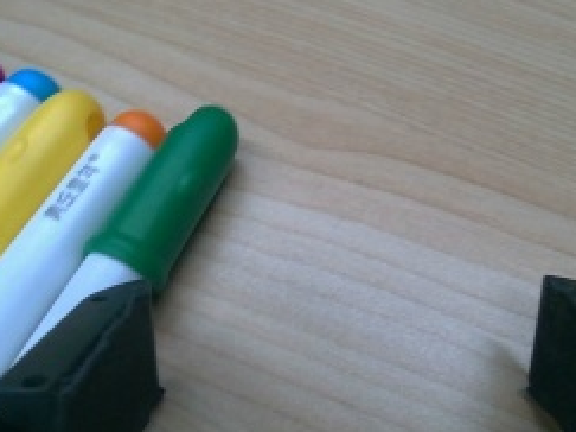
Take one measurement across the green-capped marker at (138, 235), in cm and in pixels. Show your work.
Real size ≈ 1.6 cm
Edge pixels: (109, 218), (176, 257)
Size in pixels = √((176 - 109)² + (257 - 218)²) = 78 px
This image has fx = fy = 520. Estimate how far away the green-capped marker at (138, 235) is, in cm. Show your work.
Depth = focal length · real size / size in pixels = 520 · 1.6 / 78 = 10.7 cm
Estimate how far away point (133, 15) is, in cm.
16.2
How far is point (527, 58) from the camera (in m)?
0.15
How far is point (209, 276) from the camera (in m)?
0.12
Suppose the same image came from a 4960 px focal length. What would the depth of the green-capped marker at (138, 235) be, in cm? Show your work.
Depth = focal length · real size / size in pixels = 4960 · 1.6 / 78 = 101.7 cm
